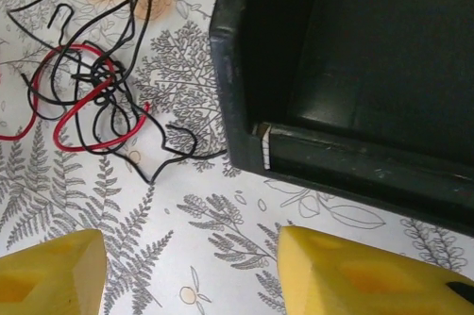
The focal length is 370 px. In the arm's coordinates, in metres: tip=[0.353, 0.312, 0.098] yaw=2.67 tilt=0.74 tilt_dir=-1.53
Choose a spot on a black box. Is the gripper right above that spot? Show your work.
Black box: at (355, 20)
Going straight down, the gripper lands at: (264, 214)
Gap right in the image ≈ 0.046 m
Gap up in the image ≈ 0.083 m
Image right, in the arm's axes = (cos(yaw), sin(yaw)) = (cos(2.67), sin(2.67)) = (-0.891, 0.454)
Image up, in the arm's axes = (-sin(yaw), cos(yaw)) = (-0.454, -0.891)
Move = gap right × image right + gap up × image up = 0.046 × (-0.891, 0.454) + 0.083 × (-0.454, -0.891) = (-0.079, -0.053) m
Target = tip + move = (0.353, 0.312) + (-0.079, -0.053) = (0.274, 0.259) m
Distance to move = √((-0.079)² + (-0.053)²) = 0.095 m
Lined up (within 0.02 m)? 0.095 ≥ 0.02, so no
